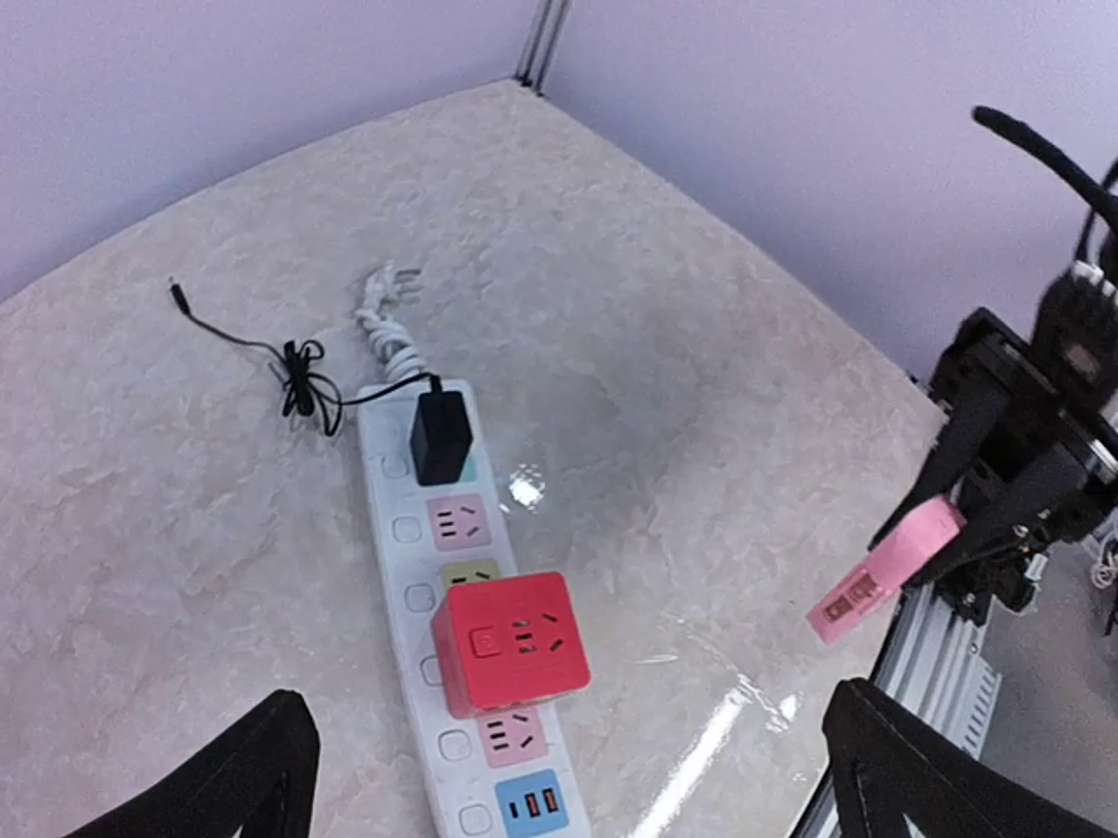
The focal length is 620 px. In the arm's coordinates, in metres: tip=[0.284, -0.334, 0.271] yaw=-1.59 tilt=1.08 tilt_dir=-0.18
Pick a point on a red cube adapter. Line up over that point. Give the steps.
Red cube adapter: at (507, 632)
Where the gripper would land: (439, 769)
Error right in the picture ≈ 0.023 m
Error up in the picture ≈ 0.062 m
Picture right, in the arm's axes = (cos(yaw), sin(yaw)) = (cos(-1.59), sin(-1.59)) = (-0.019, -1.000)
Picture up, in the arm's axes = (-sin(yaw), cos(yaw)) = (1.000, -0.019)
Move = error right * picture right + error up * picture up = 0.023 * (-0.019, -1.000) + 0.062 * (1.000, -0.019) = (0.062, -0.024) m
Target = tip + move = (0.284, -0.334) + (0.062, -0.024) = (0.346, -0.358) m
Distance to move = sqrt(0.062^2 + (-0.024)^2) = 0.066 m
Lined up before the move (within 0.02 m)? 0.066 >= 0.02, so no
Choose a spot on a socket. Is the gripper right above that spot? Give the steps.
Socket: at (514, 737)
Where the gripper would land: (439, 769)
Error right in the picture ≈ 0.040 m
Error up in the picture ≈ 0.020 m
Picture right, in the arm's axes = (cos(yaw), sin(yaw)) = (cos(-1.59), sin(-1.59)) = (-0.019, -1.000)
Picture up, in the arm's axes = (-sin(yaw), cos(yaw)) = (1.000, -0.019)
Move = error right * picture right + error up * picture up = 0.040 * (-0.019, -1.000) + 0.020 * (1.000, -0.019) = (0.019, -0.040) m
Target = tip + move = (0.284, -0.334) + (0.019, -0.040) = (0.303, -0.374) m
Distance to move = sqrt(0.019^2 + (-0.040)^2) = 0.044 m
Lined up (within 0.02 m)? 0.044 >= 0.02, so no
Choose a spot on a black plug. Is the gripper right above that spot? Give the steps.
Black plug: at (441, 432)
Where the gripper would land: (439, 769)
Error right in the picture ≈ -0.015 m
Error up in the picture ≈ 0.172 m
Picture right, in the arm's axes = (cos(yaw), sin(yaw)) = (cos(-1.59), sin(-1.59)) = (-0.019, -1.000)
Picture up, in the arm's axes = (-sin(yaw), cos(yaw)) = (1.000, -0.019)
Move = error right * picture right + error up * picture up = -0.015 * (-0.019, -1.000) + 0.172 * (1.000, -0.019) = (0.172, 0.012) m
Target = tip + move = (0.284, -0.334) + (0.172, 0.012) = (0.456, -0.322) m
Distance to move = sqrt(0.172^2 + 0.012^2) = 0.172 m
Lined up (within 0.02 m)? 0.172 >= 0.02, so no
